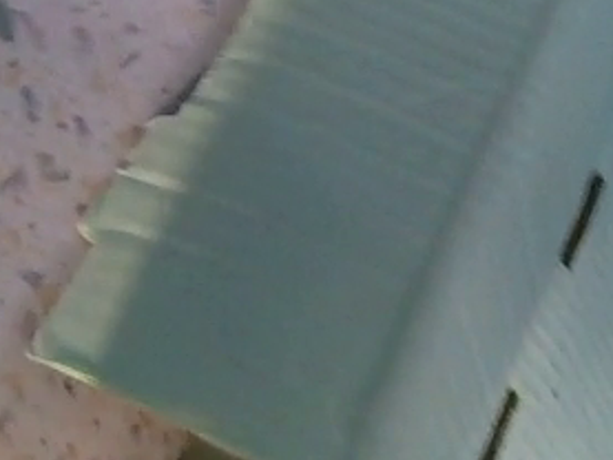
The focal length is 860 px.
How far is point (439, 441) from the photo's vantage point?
11.3cm

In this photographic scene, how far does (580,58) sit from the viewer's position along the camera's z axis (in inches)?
5.16

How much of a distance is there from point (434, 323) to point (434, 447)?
18mm

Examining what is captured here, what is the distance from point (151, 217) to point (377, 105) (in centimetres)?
3.3

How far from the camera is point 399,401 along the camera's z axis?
102 millimetres

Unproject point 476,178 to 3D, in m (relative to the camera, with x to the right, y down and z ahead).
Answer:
(0.022, -0.007, 0.113)

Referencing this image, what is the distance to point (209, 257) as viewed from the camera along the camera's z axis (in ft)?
0.34

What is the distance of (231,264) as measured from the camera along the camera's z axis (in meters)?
0.10

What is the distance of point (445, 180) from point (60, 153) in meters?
0.05

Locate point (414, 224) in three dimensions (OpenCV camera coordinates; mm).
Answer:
(14, -1, 109)

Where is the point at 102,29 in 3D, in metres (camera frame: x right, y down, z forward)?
(-0.024, -0.024, 0.107)

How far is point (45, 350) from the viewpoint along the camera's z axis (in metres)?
0.10

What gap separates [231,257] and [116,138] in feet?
0.07

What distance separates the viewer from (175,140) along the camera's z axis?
0.360ft

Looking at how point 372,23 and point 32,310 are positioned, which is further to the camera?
point 372,23

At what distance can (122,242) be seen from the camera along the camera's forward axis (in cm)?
10.4

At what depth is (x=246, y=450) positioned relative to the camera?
0.310 ft

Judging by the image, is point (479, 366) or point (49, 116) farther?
point (479, 366)

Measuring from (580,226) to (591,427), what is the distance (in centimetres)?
4.2

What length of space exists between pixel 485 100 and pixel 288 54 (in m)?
0.03
